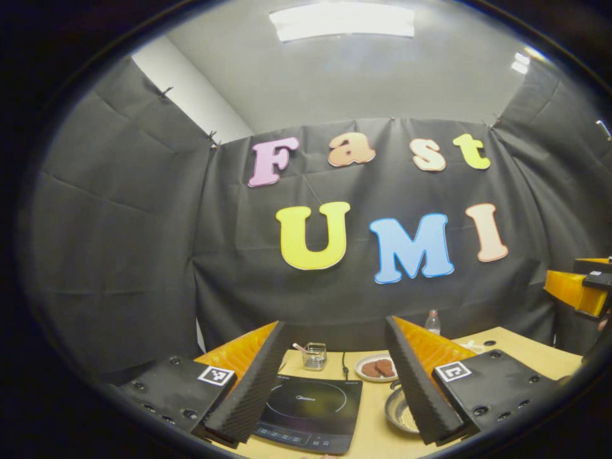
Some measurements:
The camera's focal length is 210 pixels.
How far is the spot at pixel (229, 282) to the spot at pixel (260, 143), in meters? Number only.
1.002
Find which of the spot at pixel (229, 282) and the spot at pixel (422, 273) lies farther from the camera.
spot at pixel (229, 282)
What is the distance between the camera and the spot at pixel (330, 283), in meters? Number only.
0.860
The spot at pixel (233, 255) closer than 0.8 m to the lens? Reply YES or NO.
NO.
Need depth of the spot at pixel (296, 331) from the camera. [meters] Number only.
0.844
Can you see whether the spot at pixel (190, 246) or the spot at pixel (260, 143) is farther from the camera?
spot at pixel (260, 143)
